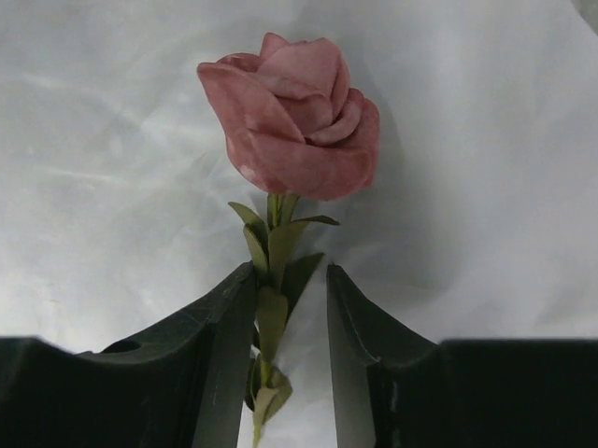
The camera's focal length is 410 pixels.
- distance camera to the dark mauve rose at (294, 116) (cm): 10.1
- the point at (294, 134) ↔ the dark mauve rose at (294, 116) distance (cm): 0.6
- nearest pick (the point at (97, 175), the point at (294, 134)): point at (294, 134)
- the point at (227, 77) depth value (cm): 9.8
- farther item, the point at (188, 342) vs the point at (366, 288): point at (366, 288)
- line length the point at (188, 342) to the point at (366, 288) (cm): 8.8
